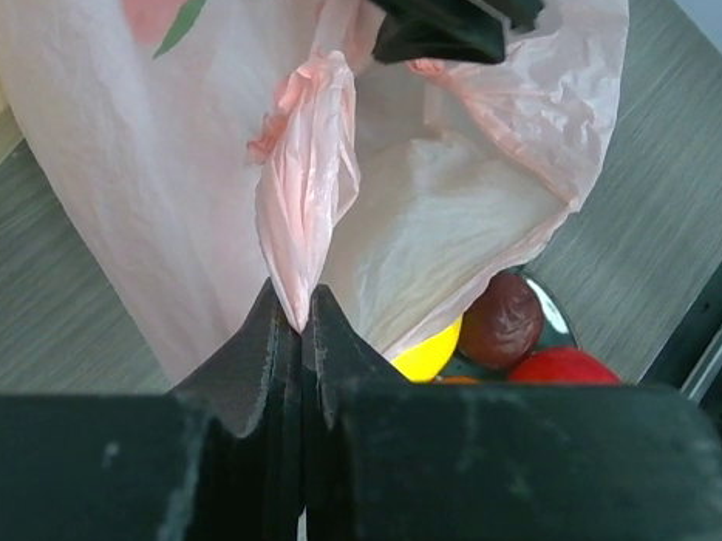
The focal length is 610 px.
Question: Measure the width of the red fruit at (504,322) from the image. Answer in cm. Leave out the unit.
Answer: 4.7

Question: Report the depth value at the red fruit at (504,322). Answer in cm. Leave out the unit.
Answer: 39.7

